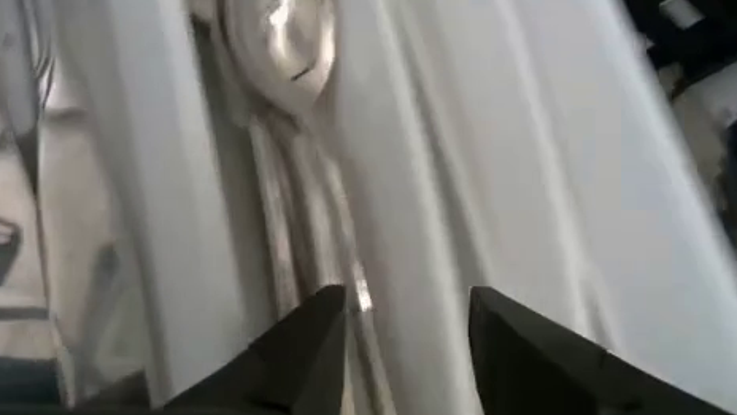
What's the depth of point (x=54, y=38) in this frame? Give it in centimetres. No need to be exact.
12
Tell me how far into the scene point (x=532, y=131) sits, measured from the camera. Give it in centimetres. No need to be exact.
18
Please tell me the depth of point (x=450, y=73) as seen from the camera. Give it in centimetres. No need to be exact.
20
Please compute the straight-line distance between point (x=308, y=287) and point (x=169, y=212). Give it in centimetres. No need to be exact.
4
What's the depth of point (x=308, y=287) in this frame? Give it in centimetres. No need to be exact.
14
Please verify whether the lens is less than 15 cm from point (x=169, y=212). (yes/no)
Yes
